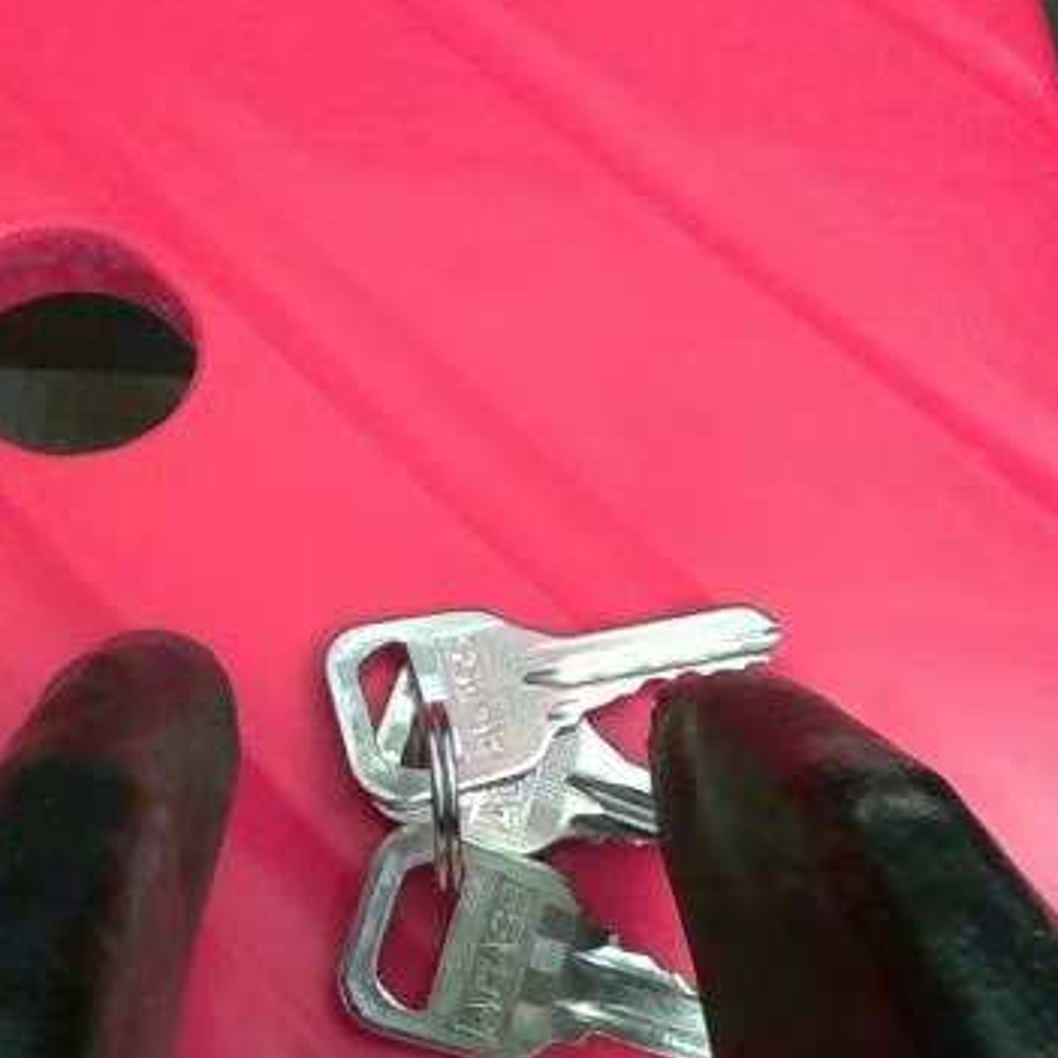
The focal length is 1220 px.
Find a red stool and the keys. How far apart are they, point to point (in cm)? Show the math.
Red stool: at (661, 290), depth ≈ 13.9 cm
Keys: at (519, 833), depth ≈ 11.4 cm
Gap in the image plane ≈ 6.2 cm
Depth gap = 13.9 - 11.4 = 2.5 cm
Total distance = √(gap in the image plane² + depth gap²) = √(6.2² + 2.5²) = 6.7 cm
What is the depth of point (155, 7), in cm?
15.5
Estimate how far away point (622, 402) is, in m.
0.132
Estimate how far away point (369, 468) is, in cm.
12.8
